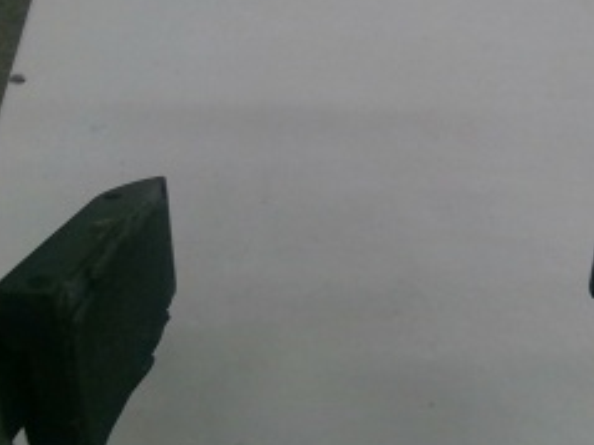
Prompt: depth from camera for the spot at (182, 351)
Use centimeters.
Response: 12.3 cm

Prompt: Pick the farther one: the spot at (557, 68) or the spot at (272, 205).
Response: the spot at (557, 68)

Prompt: Give me the direct distance from the spot at (433, 185) to the spot at (478, 262). Use centimeters.
Response: 2.5 cm

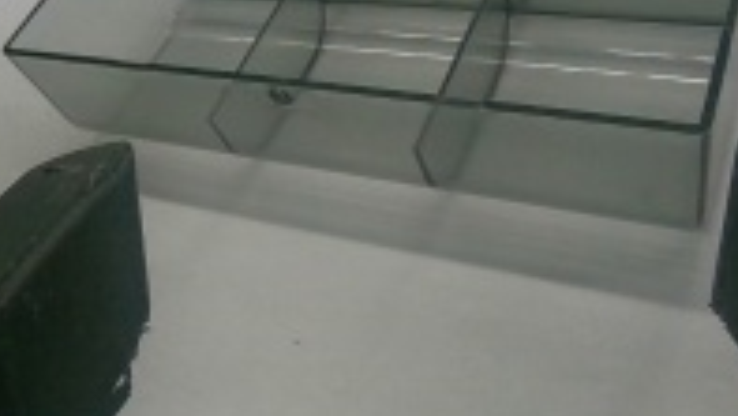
Prompt: depth from camera for the box at pixel (425, 31)
Use centimeters.
Response: 23.4 cm

Prompt: Pick the farther one: the spot at (271, 339) or the spot at (39, 297).
Response: the spot at (271, 339)

Prompt: Give me the direct distance from the spot at (39, 297) to the box at pixel (425, 31). Use centimeters.
Response: 17.9 cm

